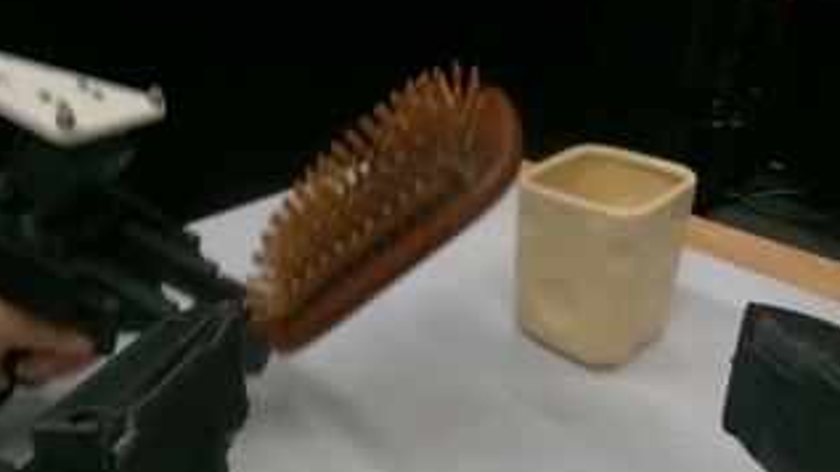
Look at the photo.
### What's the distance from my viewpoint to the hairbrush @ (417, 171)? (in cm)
19.6

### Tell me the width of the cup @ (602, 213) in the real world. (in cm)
9.5

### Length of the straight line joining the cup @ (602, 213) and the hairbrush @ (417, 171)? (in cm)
13.7

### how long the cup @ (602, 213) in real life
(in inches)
5.3

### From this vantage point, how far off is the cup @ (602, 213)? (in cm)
29.6

